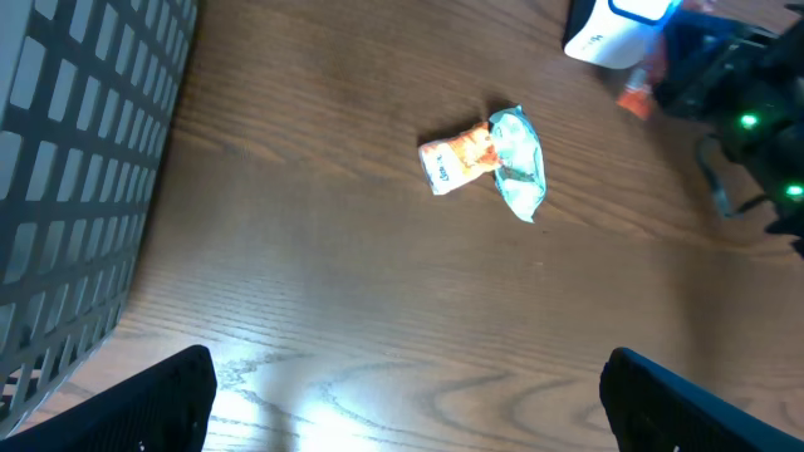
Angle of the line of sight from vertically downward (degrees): 12
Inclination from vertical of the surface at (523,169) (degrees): 54
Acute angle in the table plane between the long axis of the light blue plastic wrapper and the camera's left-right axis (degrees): 74
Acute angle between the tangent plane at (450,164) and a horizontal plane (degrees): 11
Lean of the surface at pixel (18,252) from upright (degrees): 5
